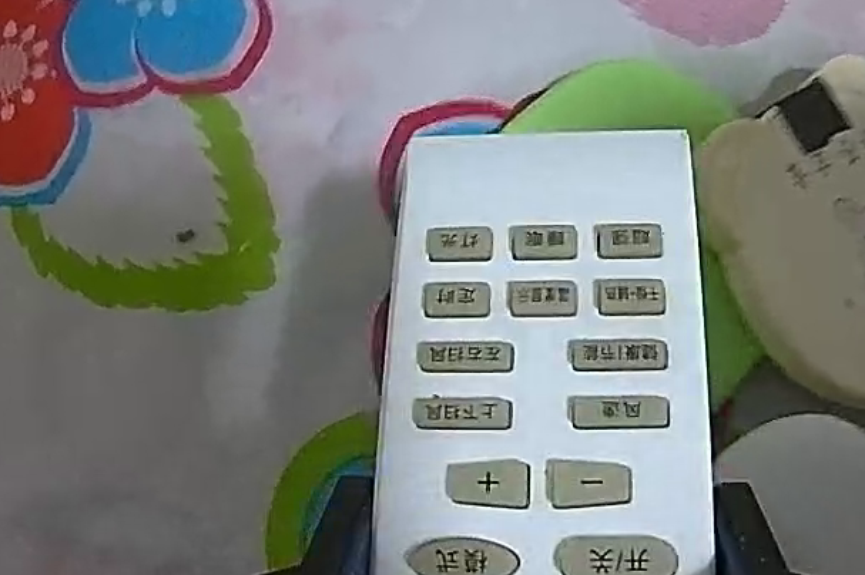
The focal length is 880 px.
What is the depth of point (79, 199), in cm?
17.9
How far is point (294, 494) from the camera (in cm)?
16.6
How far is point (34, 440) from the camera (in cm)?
16.2
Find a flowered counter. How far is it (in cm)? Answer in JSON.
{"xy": [272, 164], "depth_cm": 18.7}
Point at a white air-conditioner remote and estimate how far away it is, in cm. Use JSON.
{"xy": [542, 419], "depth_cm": 11.2}
